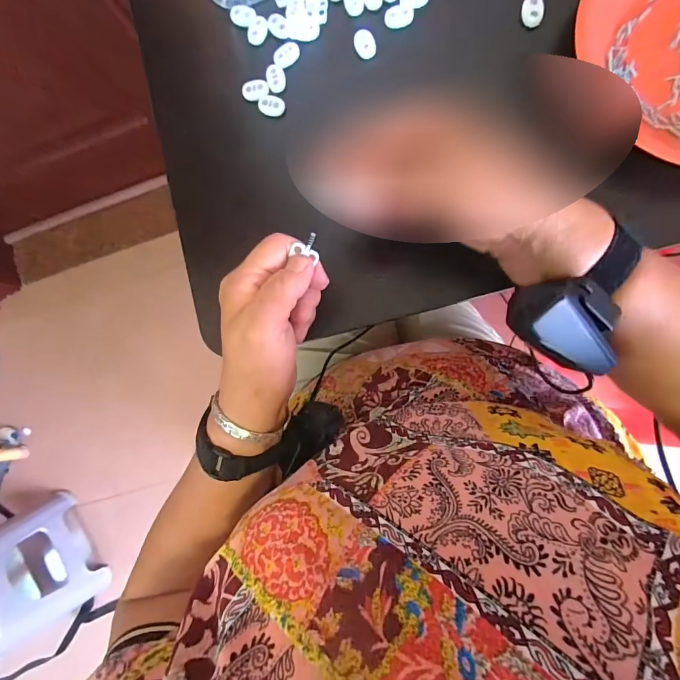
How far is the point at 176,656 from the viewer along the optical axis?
18.1cm

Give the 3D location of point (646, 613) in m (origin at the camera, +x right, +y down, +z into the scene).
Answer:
(0.111, 0.099, 0.138)

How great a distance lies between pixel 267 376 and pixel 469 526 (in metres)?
0.130

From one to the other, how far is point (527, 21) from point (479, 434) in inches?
12.51

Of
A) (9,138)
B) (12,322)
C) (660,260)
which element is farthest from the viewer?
(12,322)

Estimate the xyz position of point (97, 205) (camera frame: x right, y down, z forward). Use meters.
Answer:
(-0.831, -0.461, 1.309)

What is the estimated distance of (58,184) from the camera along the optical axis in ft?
4.179

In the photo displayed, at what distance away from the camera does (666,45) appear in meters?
0.282

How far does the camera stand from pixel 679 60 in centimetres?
28.1

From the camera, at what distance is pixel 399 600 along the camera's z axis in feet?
0.554

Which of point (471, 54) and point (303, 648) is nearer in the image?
point (303, 648)

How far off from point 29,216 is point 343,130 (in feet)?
4.725

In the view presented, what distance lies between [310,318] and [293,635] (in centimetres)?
17.7

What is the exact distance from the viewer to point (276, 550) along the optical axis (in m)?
0.201

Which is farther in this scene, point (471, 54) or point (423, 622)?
point (471, 54)

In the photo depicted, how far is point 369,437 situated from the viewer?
10.68 inches

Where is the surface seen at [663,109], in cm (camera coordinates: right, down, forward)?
(23.8, -17.0, 28.1)

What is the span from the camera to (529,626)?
149 mm

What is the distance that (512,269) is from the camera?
251mm

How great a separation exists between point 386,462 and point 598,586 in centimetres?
11.5

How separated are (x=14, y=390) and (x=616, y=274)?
64.69 inches

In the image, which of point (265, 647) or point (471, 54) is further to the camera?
point (471, 54)

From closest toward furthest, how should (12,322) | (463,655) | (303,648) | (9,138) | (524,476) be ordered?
(463,655) → (303,648) → (524,476) → (9,138) → (12,322)
